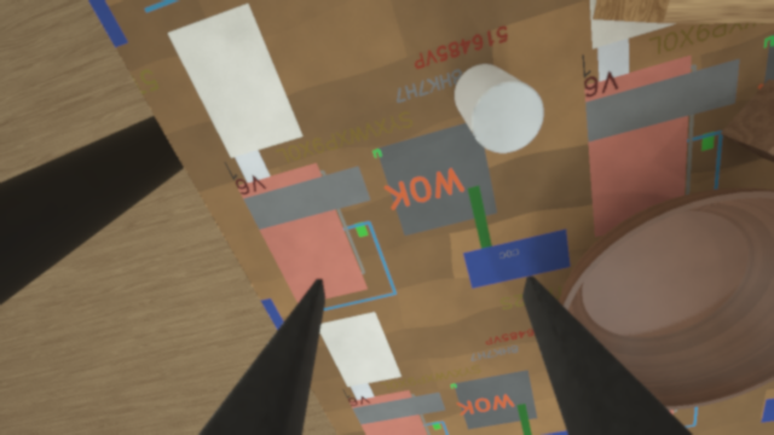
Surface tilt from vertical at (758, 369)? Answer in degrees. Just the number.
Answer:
17
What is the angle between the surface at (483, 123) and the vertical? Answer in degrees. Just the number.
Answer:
90
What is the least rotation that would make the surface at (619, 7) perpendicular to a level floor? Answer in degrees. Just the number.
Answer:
0
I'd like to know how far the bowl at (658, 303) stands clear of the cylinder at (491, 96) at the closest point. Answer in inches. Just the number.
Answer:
3.1
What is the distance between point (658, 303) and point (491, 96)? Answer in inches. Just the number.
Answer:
8.1
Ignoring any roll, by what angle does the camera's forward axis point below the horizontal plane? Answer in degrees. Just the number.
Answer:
62
